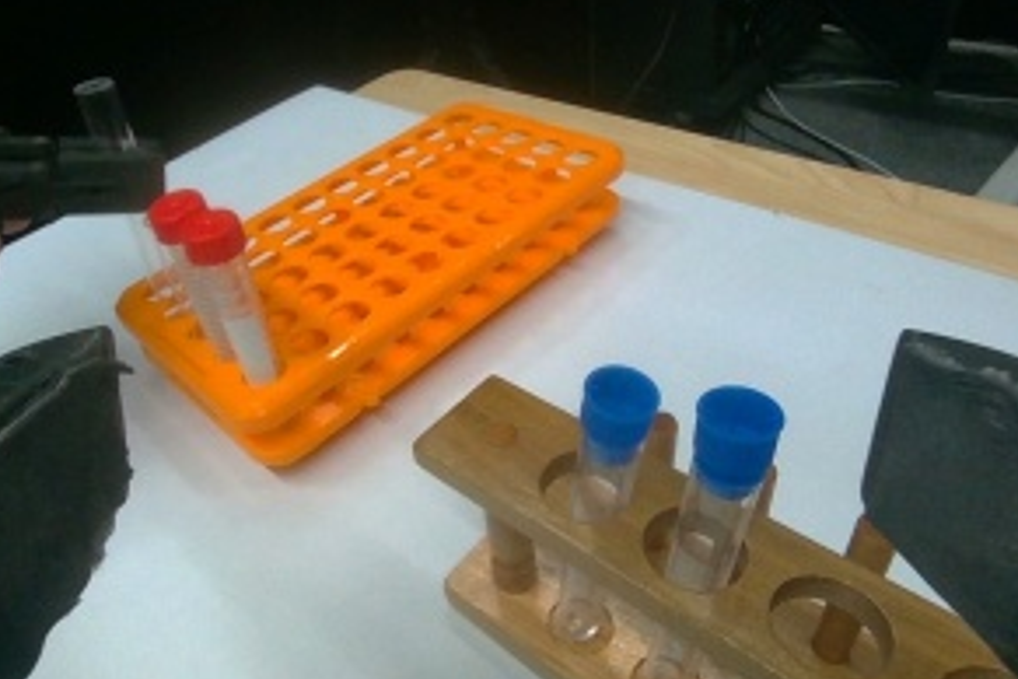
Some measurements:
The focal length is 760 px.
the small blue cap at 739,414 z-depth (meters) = 0.150
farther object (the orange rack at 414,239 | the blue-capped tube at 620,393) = orange rack
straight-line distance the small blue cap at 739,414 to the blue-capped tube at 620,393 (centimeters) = 2.5
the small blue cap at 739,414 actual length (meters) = 0.023
